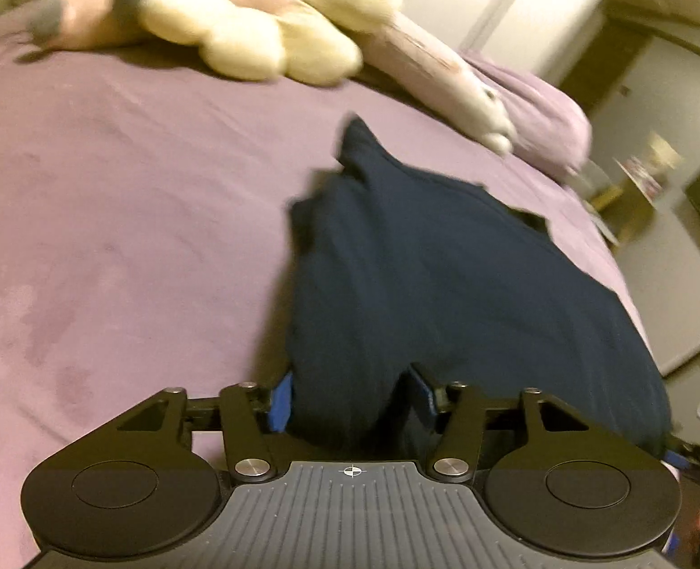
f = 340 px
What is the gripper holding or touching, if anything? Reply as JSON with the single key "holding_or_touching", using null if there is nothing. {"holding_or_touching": "dark navy cloth"}
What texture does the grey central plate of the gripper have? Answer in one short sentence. It has parallel raised ridges running along it.
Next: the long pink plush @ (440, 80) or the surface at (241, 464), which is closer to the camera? the surface at (241, 464)
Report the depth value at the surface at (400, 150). 492 mm
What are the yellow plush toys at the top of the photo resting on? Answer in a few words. a pinkish-purple bed
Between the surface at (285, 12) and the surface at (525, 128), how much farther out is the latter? 277 mm
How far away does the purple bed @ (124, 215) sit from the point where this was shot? 230 mm
